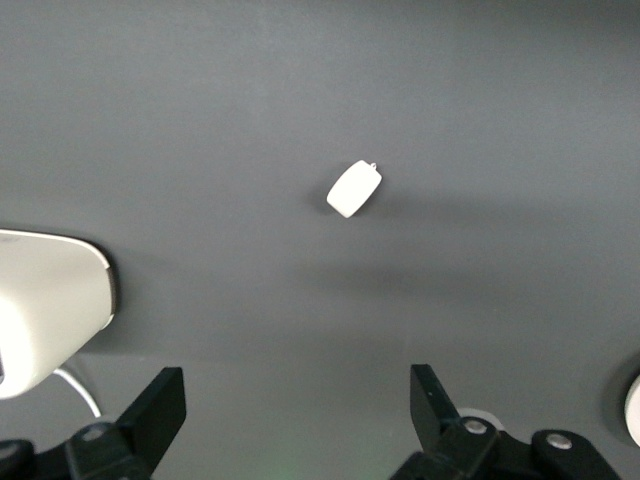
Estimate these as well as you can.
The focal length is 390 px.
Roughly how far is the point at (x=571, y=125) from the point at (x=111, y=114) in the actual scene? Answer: 0.531 meters
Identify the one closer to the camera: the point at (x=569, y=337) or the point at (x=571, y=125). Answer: the point at (x=571, y=125)
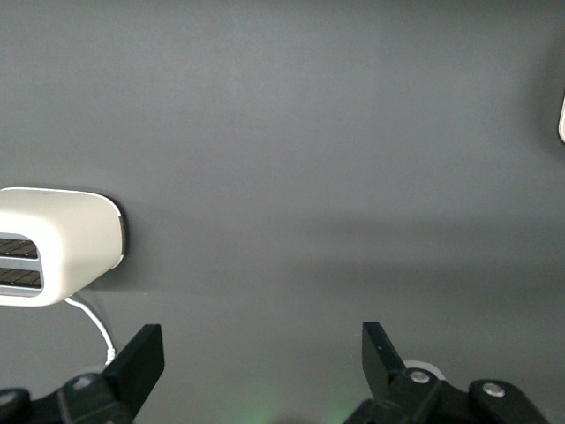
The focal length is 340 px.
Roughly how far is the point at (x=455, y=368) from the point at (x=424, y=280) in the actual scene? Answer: 0.183 meters
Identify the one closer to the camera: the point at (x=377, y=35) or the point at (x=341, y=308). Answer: the point at (x=377, y=35)
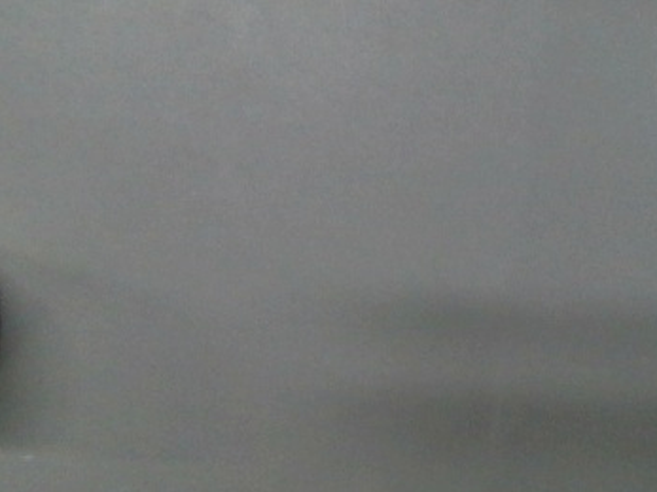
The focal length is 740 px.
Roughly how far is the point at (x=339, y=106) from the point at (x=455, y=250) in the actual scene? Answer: 0.136 meters
